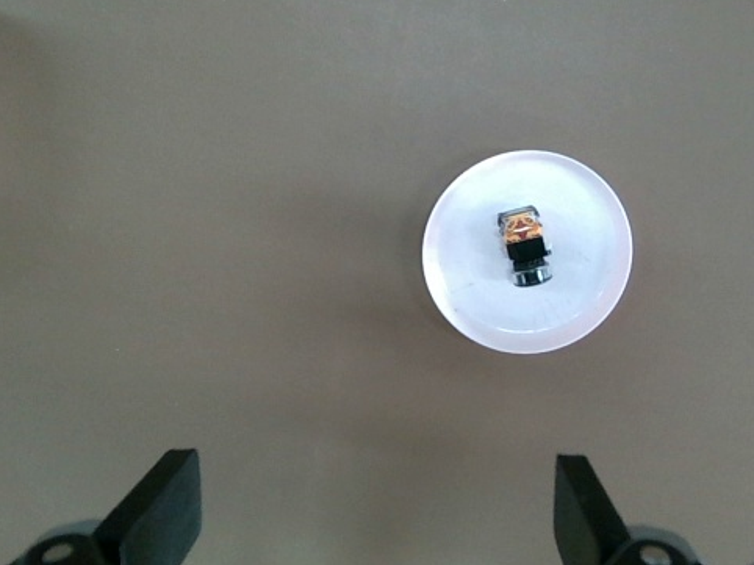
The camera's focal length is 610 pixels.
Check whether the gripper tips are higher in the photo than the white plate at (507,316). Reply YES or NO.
NO
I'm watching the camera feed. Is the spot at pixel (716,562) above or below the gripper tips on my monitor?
below
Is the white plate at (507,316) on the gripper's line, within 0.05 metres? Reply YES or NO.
NO
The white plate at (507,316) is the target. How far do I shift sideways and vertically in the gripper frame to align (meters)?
right 0.093 metres / down 0.050 metres
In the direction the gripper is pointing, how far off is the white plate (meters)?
0.395 metres
